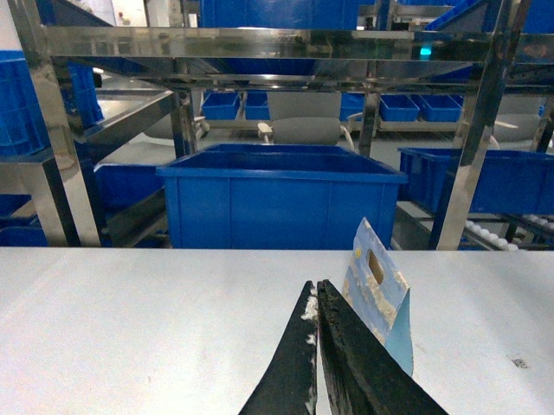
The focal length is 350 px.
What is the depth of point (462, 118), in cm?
56.1
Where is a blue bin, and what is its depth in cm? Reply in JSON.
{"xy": [322, 198], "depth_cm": 67.4}
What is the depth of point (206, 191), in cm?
67.0
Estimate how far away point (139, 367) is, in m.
0.407
